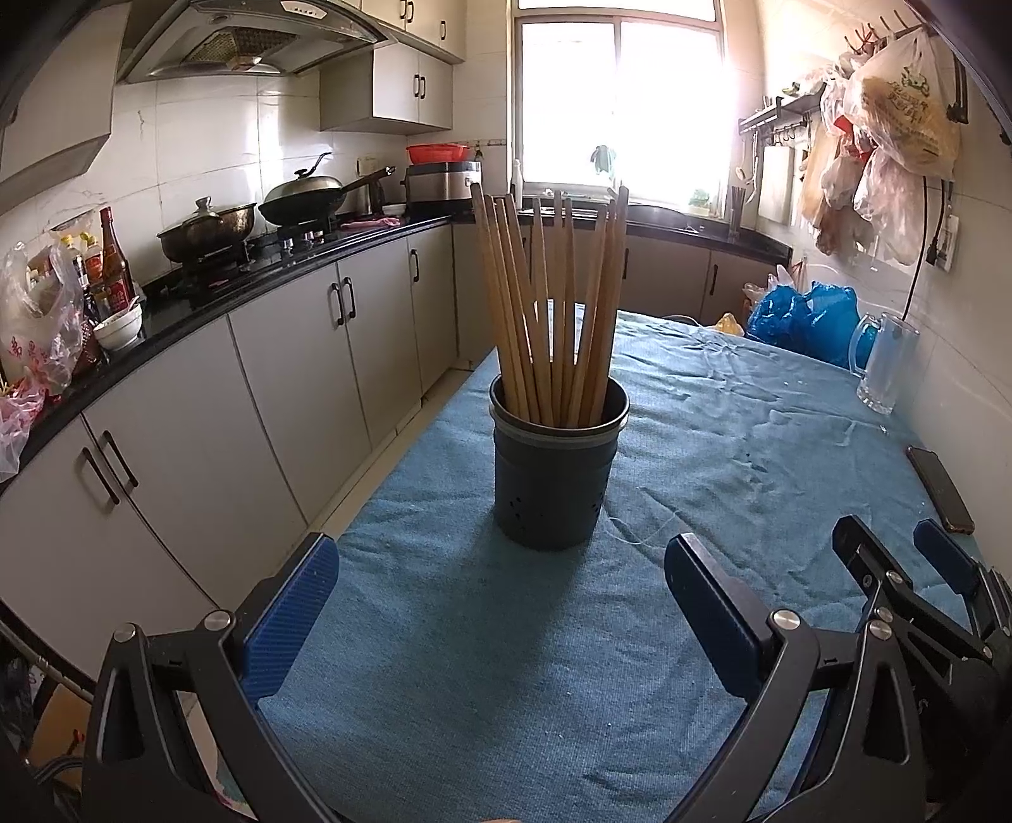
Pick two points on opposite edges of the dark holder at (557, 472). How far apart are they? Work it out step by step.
Physical span ≈ 6.9 cm
Edge pixels: (495, 462), (612, 465)
Apparent span = sqrt((612 - 495)^2 + (465 - 462)^2) = 117 px
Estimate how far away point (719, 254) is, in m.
1.231
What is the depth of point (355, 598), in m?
0.211
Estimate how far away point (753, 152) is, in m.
1.178
